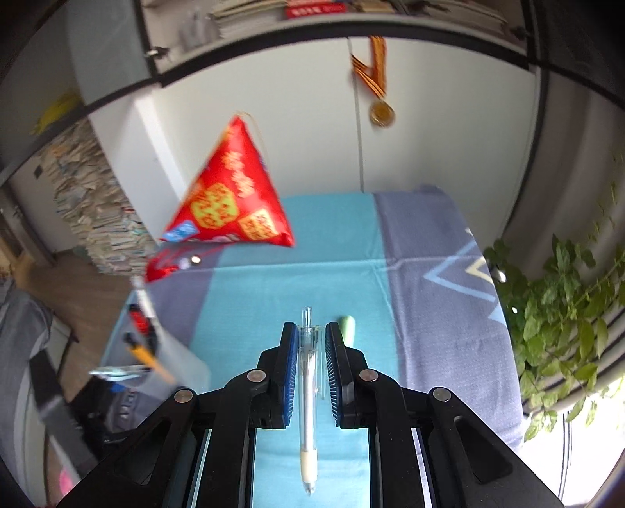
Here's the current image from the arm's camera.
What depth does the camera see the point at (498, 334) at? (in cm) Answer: 21.6 cm
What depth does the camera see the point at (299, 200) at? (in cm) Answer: 44.9 cm
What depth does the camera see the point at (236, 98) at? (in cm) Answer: 46.5 cm
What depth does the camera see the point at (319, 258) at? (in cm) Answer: 33.9 cm
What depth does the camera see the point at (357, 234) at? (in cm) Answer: 36.0 cm
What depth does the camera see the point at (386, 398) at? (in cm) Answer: 6.4 cm
